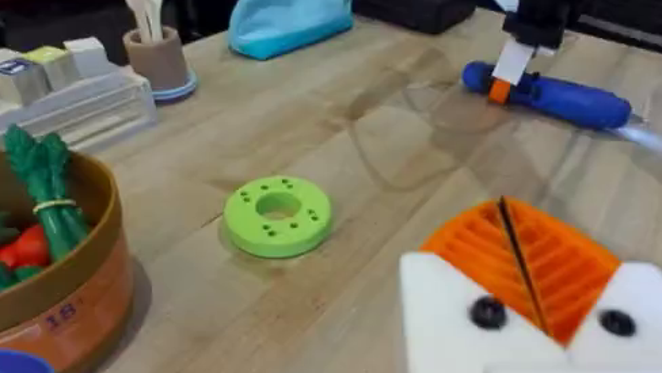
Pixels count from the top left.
What's the minimum gripper opening that fits around the lime-green disc seen at [278, 208], in centimetres? Return JSON. -> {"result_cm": 8.6}
What's the camera depth reading for the lime-green disc seen at [278, 208], in centimetres? Return JSON. -> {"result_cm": 43.1}
